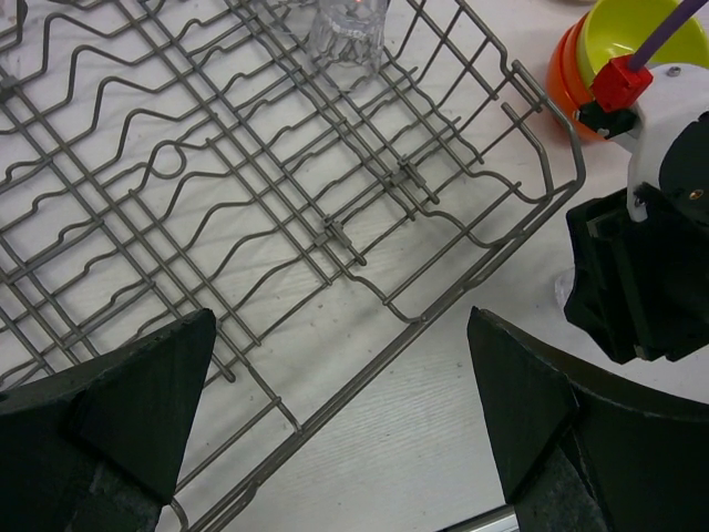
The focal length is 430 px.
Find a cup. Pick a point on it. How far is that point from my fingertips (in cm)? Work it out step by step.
Where the fingertips would meet: pixel (337, 340), depth ≈ 14.8 cm
Cup: pixel (346, 39), depth ≈ 32.5 cm
Ahead = object depth − fingertip depth = 32.5 − 14.8 = 17.7 cm
Right of the fingertips ≈ -0.4 cm
Down from the fingertips ≈ -19.8 cm
Distance = √(ahead² + right² + down²) = √(17.7² + (-0.4)² + (-19.8)²) = 26.6 cm
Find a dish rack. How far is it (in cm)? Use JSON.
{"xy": [197, 194], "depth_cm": 32.9}
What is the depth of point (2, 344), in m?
0.285
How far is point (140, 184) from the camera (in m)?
0.318
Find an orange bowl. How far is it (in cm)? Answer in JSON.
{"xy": [555, 67], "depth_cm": 36.1}
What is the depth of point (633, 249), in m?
0.218
